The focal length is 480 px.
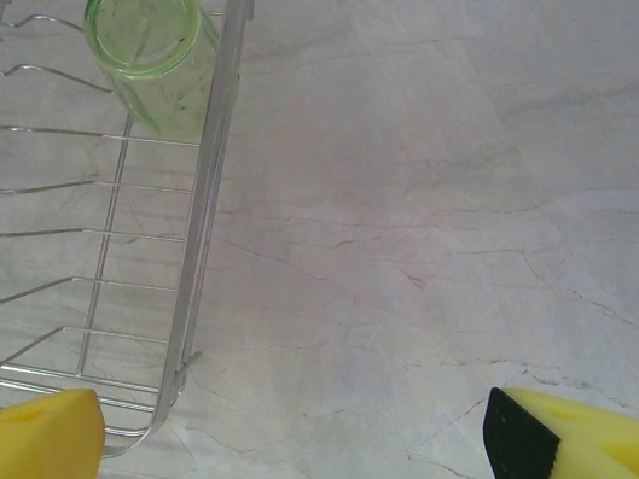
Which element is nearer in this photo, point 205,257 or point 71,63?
point 205,257

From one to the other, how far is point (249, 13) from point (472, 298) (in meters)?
0.243

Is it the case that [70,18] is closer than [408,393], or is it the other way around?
[408,393]

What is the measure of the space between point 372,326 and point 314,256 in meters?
0.056

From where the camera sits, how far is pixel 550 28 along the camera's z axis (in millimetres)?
319

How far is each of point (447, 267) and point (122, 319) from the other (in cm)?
20.8

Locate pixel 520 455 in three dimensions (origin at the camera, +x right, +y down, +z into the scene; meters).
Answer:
(0.034, 0.037, 0.083)

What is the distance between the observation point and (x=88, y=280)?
303 mm

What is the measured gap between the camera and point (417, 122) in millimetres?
312

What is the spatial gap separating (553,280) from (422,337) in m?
0.086

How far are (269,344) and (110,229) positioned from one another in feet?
0.431

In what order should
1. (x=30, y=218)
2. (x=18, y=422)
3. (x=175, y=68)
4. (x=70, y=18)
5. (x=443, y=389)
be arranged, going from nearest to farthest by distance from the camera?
(x=18, y=422), (x=175, y=68), (x=443, y=389), (x=30, y=218), (x=70, y=18)

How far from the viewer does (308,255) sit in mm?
301

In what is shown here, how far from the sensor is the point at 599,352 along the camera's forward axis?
28.6 cm

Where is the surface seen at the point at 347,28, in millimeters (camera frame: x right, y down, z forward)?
(19, -145, 324)

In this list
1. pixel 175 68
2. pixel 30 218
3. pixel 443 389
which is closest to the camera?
pixel 175 68

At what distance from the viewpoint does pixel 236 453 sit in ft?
0.932

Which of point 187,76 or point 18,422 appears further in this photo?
point 187,76

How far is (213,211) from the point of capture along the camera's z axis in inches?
11.80

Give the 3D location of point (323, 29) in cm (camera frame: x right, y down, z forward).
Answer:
(0.2, -14.5, 32.5)

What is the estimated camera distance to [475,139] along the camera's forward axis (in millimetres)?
309

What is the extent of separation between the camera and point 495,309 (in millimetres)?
292

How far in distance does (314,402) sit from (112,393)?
128mm
